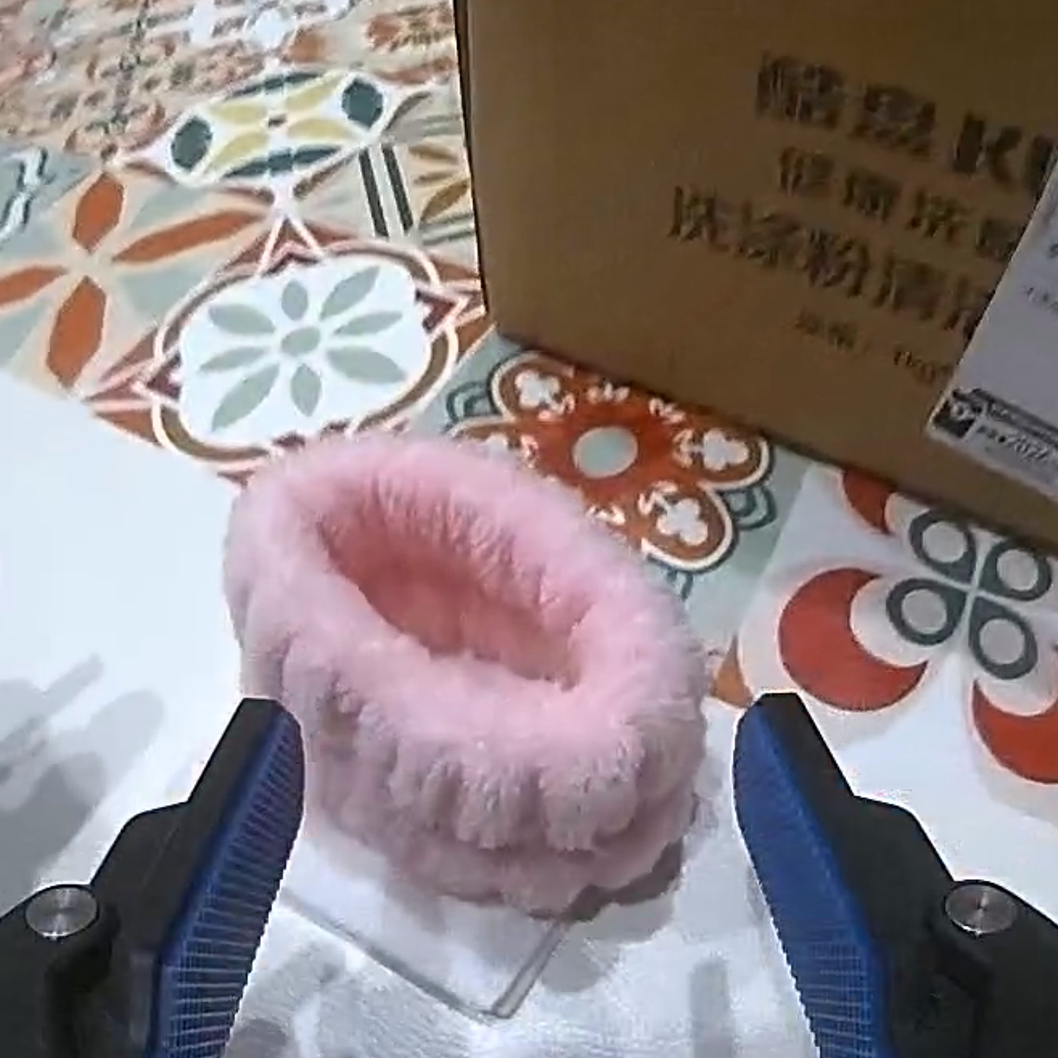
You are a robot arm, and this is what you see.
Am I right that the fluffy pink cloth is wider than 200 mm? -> No
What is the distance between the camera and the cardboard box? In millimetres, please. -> 146 mm
